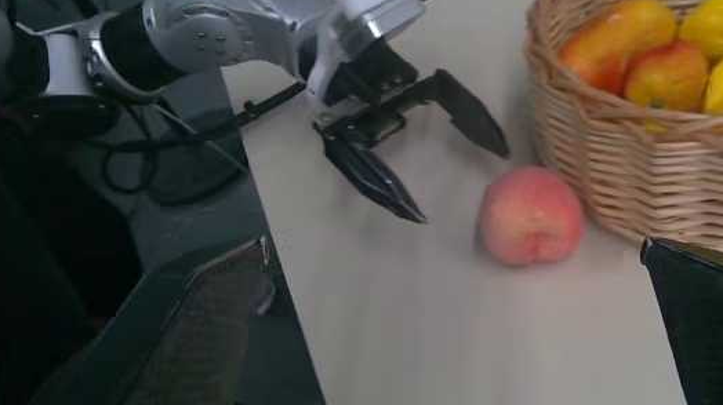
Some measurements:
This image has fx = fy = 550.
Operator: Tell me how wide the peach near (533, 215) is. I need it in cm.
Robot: Somewhere near 5.8 cm.
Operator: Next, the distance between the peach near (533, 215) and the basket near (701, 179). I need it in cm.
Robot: Best guess: 8.5 cm.
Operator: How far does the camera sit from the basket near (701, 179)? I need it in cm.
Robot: Around 26.2 cm.
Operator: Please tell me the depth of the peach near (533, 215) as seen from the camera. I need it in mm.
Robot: About 300 mm.
